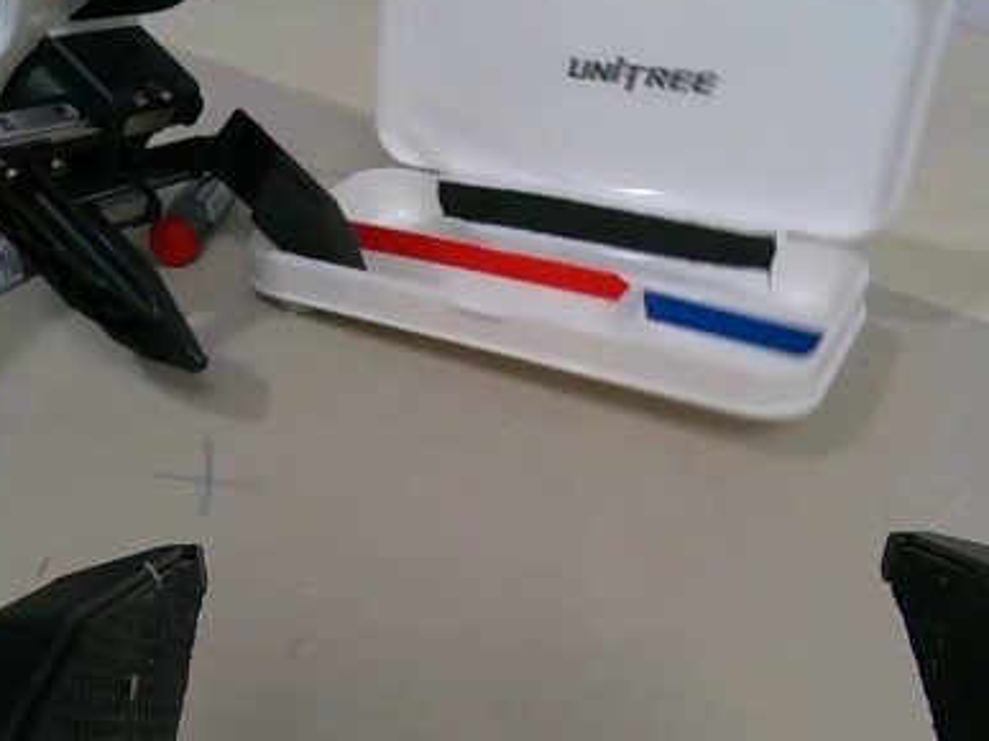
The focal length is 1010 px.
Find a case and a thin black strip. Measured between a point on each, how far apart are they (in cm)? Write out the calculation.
Case: at (732, 80), depth ≈ 34.2 cm
Thin black strip: at (507, 208), depth ≈ 39.2 cm
Difference across the image ≈ 8.1 cm
Depth difference = 39.2 − 34.2 = 5.0 cm
Straight-line distance = √(difference across the image² + depth difference²) = √(8.1² + 5.0²) = 9.5 cm
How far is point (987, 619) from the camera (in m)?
0.084
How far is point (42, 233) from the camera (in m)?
0.311
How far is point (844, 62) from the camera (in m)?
0.322
